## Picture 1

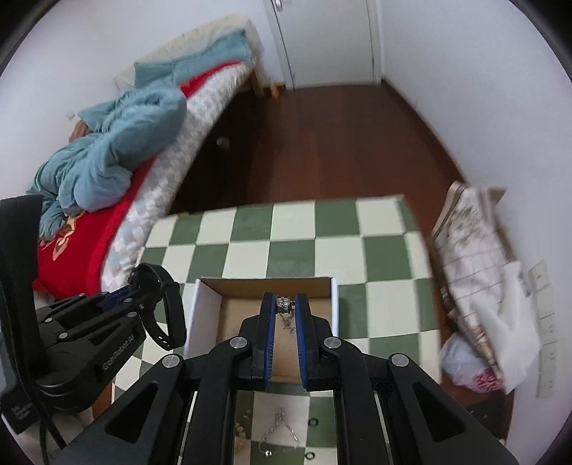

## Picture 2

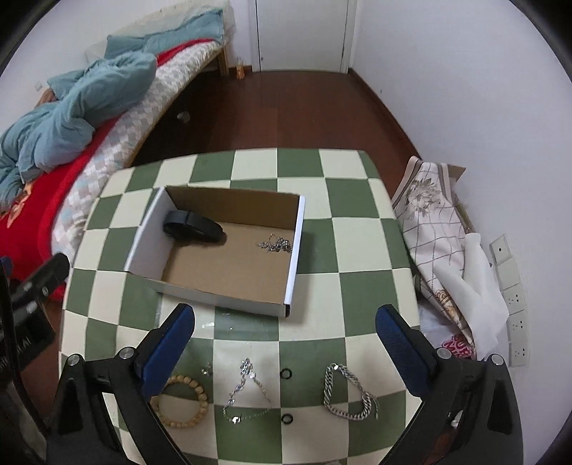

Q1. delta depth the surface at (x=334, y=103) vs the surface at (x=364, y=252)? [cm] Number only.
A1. 102.6

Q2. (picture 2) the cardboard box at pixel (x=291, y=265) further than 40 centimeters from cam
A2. no

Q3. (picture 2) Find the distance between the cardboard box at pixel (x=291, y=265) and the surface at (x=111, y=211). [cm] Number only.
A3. 36.5

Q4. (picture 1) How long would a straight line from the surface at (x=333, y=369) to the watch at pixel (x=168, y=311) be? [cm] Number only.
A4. 14.1

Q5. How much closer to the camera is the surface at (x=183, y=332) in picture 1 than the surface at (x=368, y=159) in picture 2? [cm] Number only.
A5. 20.8

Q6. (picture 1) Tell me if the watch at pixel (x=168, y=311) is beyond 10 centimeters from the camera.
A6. yes

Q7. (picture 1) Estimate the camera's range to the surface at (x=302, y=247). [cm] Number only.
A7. 35.4

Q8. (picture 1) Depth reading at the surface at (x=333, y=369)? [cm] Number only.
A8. 6.6

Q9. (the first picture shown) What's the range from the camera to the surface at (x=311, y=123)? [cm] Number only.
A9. 133.3

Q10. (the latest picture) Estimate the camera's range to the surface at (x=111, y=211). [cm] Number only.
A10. 31.9

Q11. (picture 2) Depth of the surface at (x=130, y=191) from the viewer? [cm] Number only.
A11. 33.9

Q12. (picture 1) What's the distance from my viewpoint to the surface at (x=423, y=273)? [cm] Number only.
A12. 28.6

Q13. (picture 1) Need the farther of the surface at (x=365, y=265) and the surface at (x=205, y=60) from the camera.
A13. surface at (x=205, y=60)

